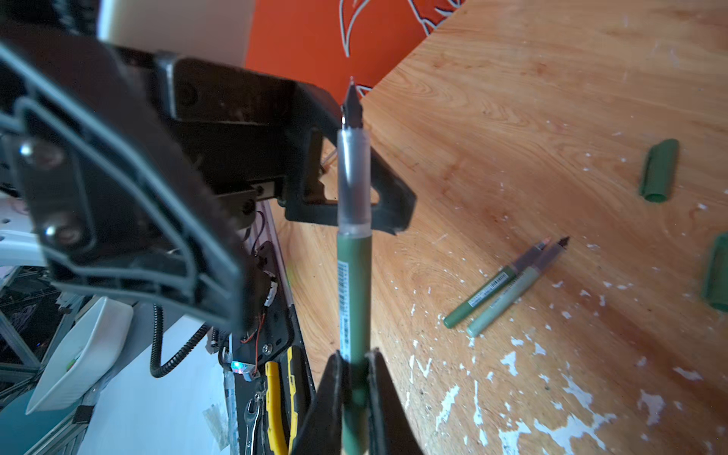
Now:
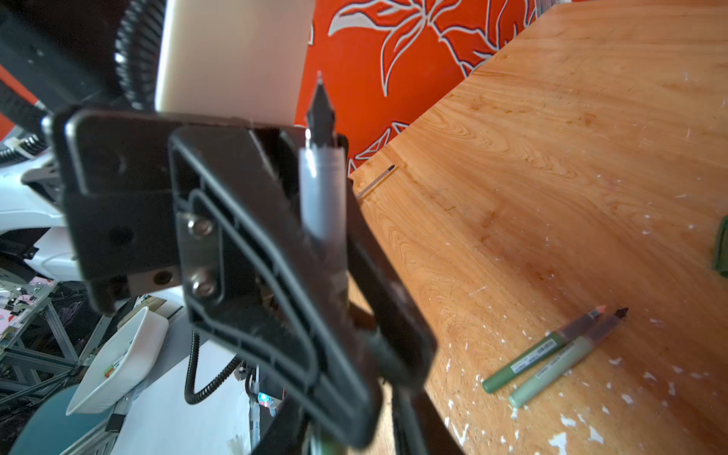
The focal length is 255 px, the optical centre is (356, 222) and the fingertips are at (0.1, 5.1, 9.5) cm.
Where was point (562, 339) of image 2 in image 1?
[513, 271]
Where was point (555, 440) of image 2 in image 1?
[506, 359]
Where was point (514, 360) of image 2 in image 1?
[471, 296]
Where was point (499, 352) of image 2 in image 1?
[458, 291]
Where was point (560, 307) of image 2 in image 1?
[512, 244]
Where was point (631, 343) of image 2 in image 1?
[571, 267]
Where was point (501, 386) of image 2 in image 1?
[460, 321]
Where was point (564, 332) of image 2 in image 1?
[515, 265]
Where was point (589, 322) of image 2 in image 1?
[536, 254]
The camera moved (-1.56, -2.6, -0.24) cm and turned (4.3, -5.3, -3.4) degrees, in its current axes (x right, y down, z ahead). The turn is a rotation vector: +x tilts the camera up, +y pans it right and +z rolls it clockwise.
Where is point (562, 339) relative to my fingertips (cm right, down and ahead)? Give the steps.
In image 1: (513, 271)
Lens distortion: small, but non-square pixels can throw off triangulation
Estimated depth ~ 22.3 cm
Right of the camera ~ 18.1 cm
Down from the camera ~ 9.6 cm
From the fingertips = (right, down, depth) - fingertips = (18.1, 9.6, 22.3) - (0.1, 5.1, 9.5) = (18.0, 4.5, 12.8) cm
Would closing now pinch that exact spot? no
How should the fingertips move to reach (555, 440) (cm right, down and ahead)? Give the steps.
In image 1: (506, 359)
Lens distortion: small, but non-square pixels can throw off triangulation
Estimated depth ~ 19.8 cm
Right of the camera ~ 15.5 cm
Down from the camera ~ 15.9 cm
From the fingertips = (right, down, depth) - fingertips = (15.5, 15.9, 19.8) - (0.1, 5.1, 9.5) = (15.4, 10.8, 10.3) cm
Would closing now pinch that exact spot? no
